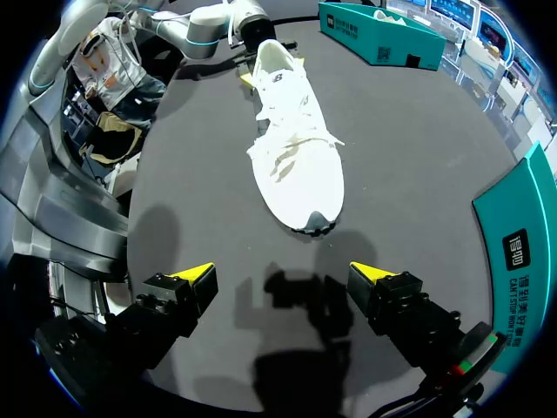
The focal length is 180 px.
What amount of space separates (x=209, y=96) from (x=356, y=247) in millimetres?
446

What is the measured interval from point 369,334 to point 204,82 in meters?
0.650

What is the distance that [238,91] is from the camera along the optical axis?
0.358m

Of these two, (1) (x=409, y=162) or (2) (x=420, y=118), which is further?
(2) (x=420, y=118)

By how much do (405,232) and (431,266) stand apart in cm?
6.4

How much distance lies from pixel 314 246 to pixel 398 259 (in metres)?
0.107

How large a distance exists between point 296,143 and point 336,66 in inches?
13.46

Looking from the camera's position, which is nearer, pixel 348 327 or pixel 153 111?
pixel 348 327

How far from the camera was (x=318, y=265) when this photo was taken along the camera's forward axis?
0.657 feet

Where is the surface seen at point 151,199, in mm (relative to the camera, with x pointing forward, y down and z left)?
(281, -1, 241)

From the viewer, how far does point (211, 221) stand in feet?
0.797

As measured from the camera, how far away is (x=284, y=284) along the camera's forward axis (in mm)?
198

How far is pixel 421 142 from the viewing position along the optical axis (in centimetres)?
23.9

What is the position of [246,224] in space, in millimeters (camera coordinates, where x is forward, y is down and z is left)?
(234, 31, 46)

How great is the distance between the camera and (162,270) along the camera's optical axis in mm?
224

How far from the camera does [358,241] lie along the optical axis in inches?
7.98

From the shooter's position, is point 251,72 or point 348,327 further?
point 251,72

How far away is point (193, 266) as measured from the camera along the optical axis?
0.725 ft

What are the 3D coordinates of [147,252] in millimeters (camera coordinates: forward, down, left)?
(241, 87, 226)

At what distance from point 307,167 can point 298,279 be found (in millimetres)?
124

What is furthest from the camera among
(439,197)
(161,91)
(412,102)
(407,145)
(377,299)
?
(161,91)

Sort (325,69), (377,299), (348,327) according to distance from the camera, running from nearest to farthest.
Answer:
(377,299) → (348,327) → (325,69)

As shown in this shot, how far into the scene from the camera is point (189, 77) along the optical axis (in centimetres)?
47.1
